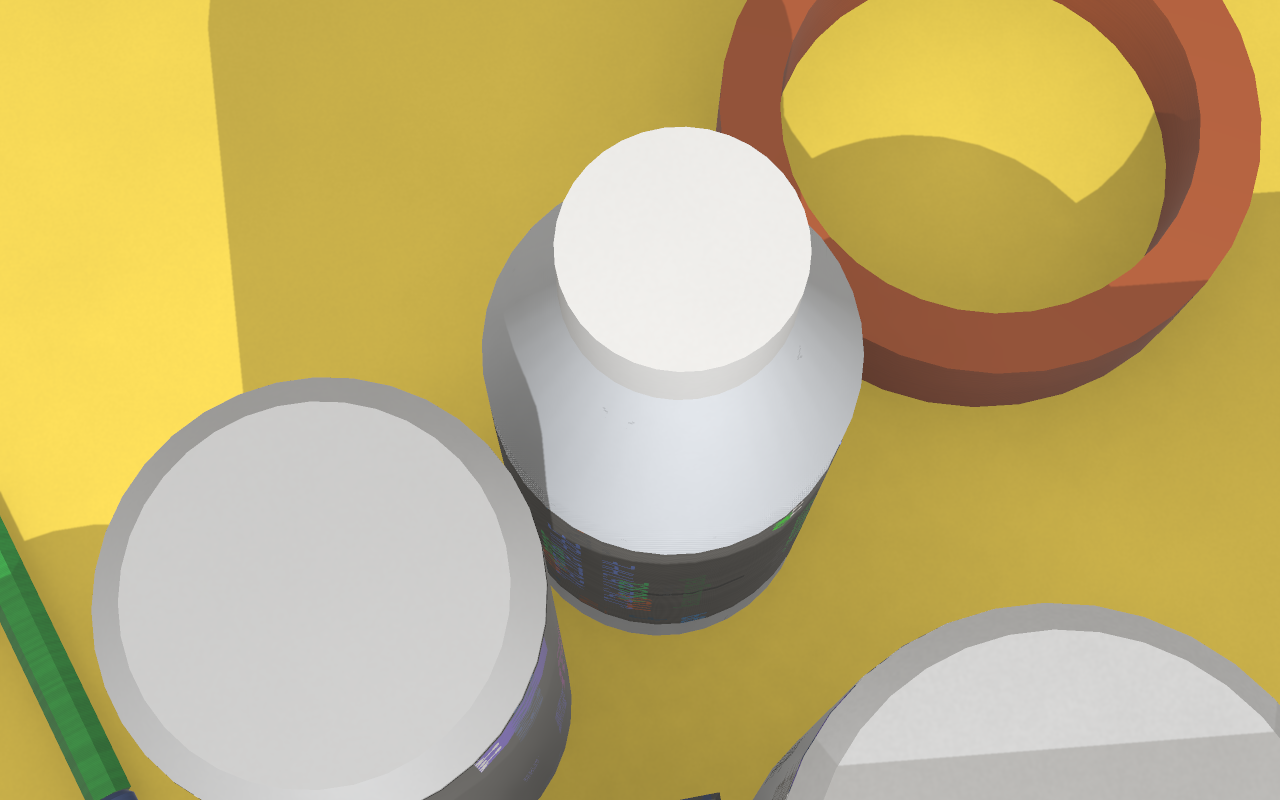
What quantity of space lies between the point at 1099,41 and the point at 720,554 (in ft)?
0.527

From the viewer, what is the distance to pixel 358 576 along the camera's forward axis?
0.233 metres

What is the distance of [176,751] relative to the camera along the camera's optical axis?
9.01 inches

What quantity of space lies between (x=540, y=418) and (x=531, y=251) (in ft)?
0.077

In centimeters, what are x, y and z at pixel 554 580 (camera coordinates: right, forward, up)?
(-1.5, 35.5, -3.2)

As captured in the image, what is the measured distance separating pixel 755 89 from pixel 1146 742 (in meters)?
0.156

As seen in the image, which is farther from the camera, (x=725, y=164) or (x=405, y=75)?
(x=405, y=75)

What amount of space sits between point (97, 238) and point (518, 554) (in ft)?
0.589

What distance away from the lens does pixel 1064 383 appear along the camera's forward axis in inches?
14.53

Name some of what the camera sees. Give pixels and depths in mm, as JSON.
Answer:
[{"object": "bottle", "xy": [671, 378], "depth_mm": 235}, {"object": "can", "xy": [332, 605], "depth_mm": 232}]

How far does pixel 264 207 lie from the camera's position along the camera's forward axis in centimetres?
38.5

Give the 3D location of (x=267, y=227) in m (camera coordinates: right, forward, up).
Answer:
(-0.071, 0.384, 0.033)

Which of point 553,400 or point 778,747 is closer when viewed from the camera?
point 553,400

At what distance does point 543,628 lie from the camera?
23.6 cm

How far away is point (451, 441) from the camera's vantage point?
0.238 m

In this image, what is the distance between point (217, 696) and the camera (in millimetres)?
229

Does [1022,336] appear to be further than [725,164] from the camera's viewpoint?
Yes

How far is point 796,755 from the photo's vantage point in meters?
0.280
